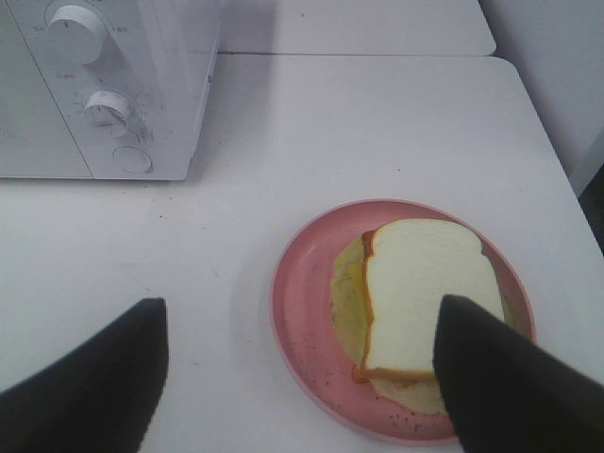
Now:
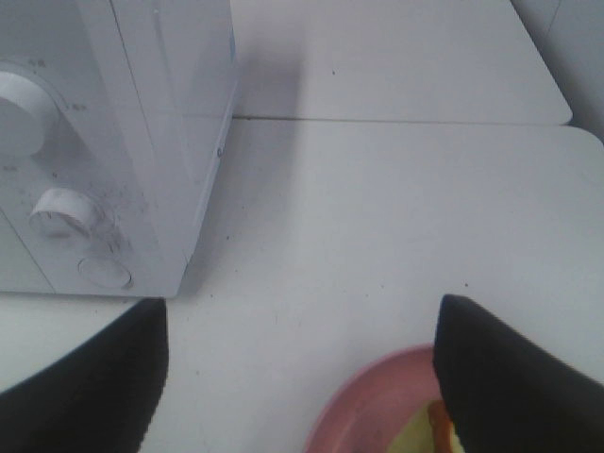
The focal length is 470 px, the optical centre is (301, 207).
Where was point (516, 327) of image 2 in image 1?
[430, 196]
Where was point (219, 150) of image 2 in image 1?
[209, 77]
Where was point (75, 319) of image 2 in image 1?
[110, 199]
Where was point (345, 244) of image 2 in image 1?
[310, 146]
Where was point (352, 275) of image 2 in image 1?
[314, 166]
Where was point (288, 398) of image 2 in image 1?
[268, 242]
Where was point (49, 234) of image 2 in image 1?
[98, 124]
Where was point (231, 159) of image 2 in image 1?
[219, 86]
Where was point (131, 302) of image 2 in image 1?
[151, 187]
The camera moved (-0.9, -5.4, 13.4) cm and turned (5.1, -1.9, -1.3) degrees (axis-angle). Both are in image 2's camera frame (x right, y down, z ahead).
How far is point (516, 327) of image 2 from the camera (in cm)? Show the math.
Same point in image 1: (430, 196)
Lens distortion: small
Corrected for the turn = (430, 196) rotated by (-5.1, 1.9, 1.3) degrees = (447, 241)
Parallax in y = 241 - 327 = -86 px
Pixels from centre = 241 - 207 = 34 px
Depth = (focal length * move down - pixels from centre * move ahead) / parallax = (470 * (-5.4) - 34 * 13.4) / (-86) = (-2538 - 455.6) / (-86) = -2993.6 / (-86) = 34.8 cm
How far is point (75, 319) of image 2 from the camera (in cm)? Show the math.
Same point in image 1: (110, 199)
Lens distortion: small
Corrected for the turn = (110, 199) rotated by (-5.1, 1.9, 1.3) degrees = (127, 237)
Parallax in y = 237 - 319 = -82 px
Pixels from centre = 237 - 207 = 30 px
Depth = (focal length * move down - pixels from centre * move ahead) / parallax = (470 * (-5.4) - 30 * 13.4) / (-82) = (-2538 - 402) / (-82) = -2940 / (-82) = 35.9 cm
